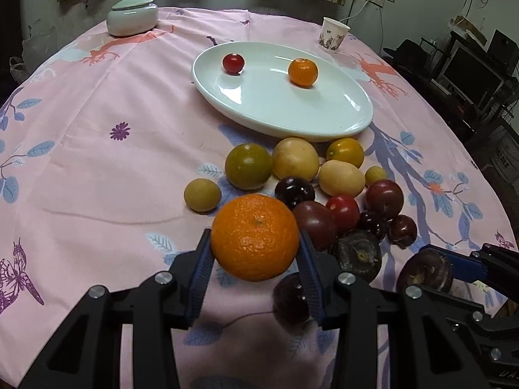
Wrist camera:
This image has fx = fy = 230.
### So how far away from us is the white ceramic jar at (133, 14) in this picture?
Around 15.4 in

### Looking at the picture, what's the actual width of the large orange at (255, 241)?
Around 1.6 in

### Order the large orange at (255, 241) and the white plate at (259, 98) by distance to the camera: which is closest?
The large orange

